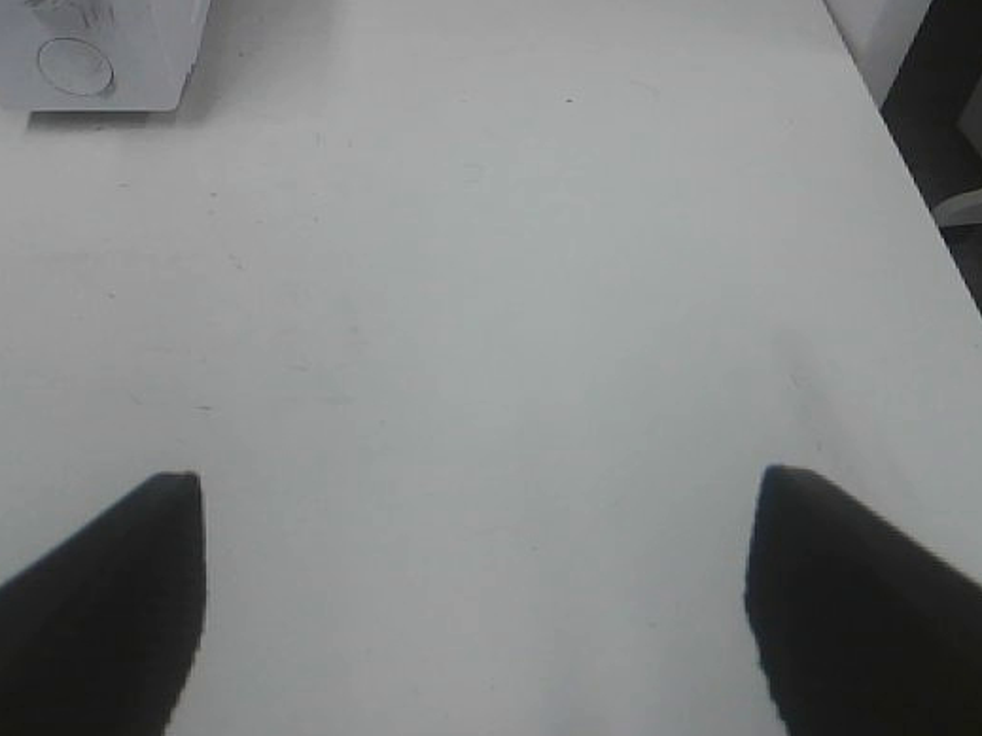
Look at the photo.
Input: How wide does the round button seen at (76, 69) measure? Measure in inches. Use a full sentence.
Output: To grasp the round button seen at (76, 69), the gripper must open about 1.4 in.
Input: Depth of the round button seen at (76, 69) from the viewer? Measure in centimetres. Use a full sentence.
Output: Seen from the camera, the round button seen at (76, 69) lies at a depth of 48.6 cm.
